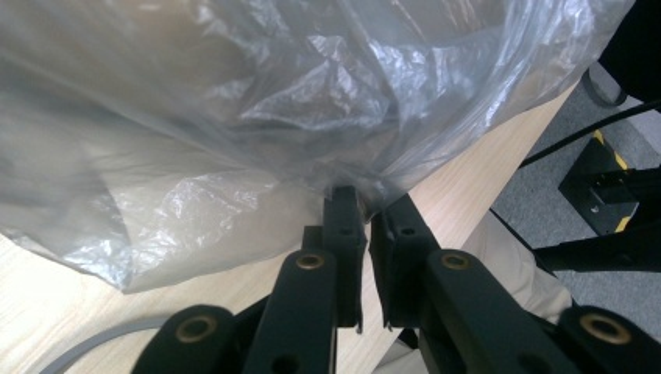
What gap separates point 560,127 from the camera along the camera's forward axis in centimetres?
123.9

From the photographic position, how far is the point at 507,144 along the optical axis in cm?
40.3

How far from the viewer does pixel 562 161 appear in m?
1.215

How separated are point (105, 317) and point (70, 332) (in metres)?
0.024

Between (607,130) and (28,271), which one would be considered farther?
(607,130)

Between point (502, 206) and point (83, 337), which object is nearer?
point (83, 337)

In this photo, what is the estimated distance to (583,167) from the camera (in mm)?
1234

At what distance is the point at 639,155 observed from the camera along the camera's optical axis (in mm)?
1320

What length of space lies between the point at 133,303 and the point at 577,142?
1.485 metres

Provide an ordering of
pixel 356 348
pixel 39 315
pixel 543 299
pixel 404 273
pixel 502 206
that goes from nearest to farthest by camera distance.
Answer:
pixel 404 273, pixel 39 315, pixel 356 348, pixel 543 299, pixel 502 206

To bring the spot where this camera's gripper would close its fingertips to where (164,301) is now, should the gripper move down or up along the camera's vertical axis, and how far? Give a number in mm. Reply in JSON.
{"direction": "down", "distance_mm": 89}

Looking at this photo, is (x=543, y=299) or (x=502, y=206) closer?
(x=543, y=299)

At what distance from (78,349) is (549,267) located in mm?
636

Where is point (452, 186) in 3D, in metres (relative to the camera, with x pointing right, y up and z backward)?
(0.136, 0.000, -0.370)

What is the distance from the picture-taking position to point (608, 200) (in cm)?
118.0

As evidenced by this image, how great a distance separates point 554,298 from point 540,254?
164 millimetres

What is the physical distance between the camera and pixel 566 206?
1.192m

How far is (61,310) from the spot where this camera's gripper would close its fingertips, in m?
0.275

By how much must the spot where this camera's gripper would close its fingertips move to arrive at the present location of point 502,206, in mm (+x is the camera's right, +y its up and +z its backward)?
(563, -60, -999)

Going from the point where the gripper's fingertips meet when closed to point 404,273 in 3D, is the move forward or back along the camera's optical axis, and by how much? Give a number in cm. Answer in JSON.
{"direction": "back", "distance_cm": 3.3}

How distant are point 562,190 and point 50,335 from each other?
1.399 m

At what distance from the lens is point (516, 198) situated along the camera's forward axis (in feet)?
3.715

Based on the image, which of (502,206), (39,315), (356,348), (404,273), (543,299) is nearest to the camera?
(404,273)

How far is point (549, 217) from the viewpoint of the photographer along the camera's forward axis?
1.164 metres

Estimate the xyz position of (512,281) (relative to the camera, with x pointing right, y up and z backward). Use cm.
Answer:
(23.1, -12.0, -42.3)

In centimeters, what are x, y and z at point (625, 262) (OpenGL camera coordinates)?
(39.6, -10.2, -44.7)

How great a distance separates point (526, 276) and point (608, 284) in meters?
1.133
